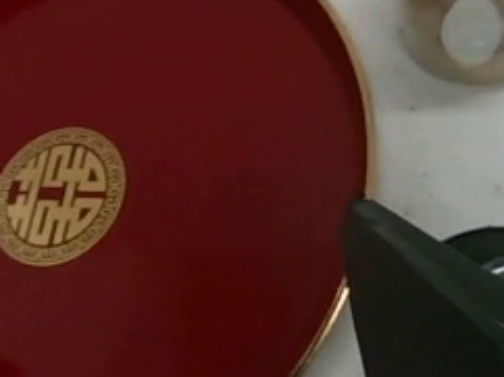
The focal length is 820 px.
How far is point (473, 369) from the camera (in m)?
0.087
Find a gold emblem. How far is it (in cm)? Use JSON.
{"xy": [59, 192], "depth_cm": 38.5}
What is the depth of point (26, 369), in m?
0.346
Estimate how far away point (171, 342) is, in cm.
32.9
